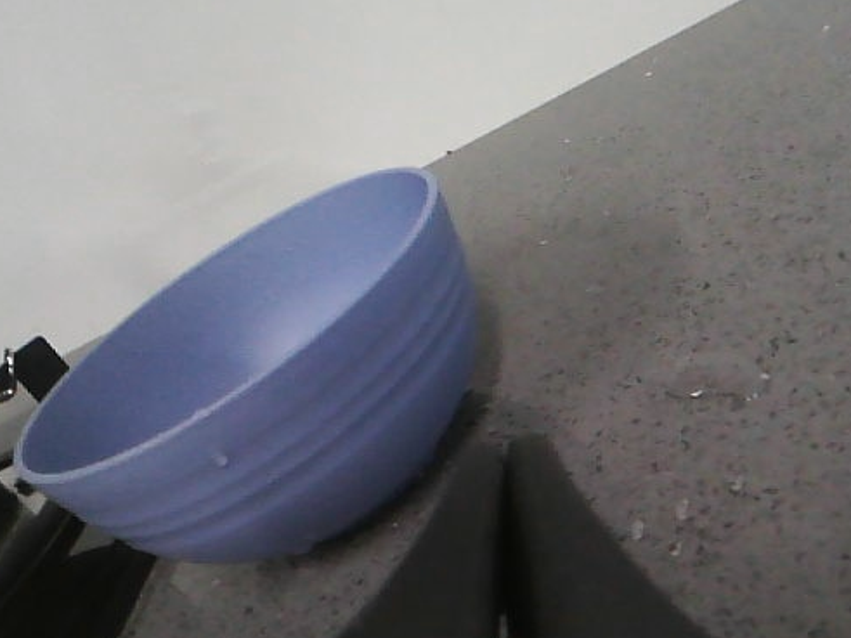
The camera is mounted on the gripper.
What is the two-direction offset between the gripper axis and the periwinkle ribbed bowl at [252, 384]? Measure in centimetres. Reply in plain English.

The sideways and vertical offset from the gripper's axis to the periwinkle ribbed bowl at [252, 384] is 5.9 cm left and 2.3 cm down.

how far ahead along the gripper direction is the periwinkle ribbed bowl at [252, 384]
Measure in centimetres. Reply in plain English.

Along the gripper's pointing direction, the periwinkle ribbed bowl lies ahead of the fingertips by 7.8 cm.

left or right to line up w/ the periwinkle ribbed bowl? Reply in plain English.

Compared with the jaws, the periwinkle ribbed bowl is off to the left.

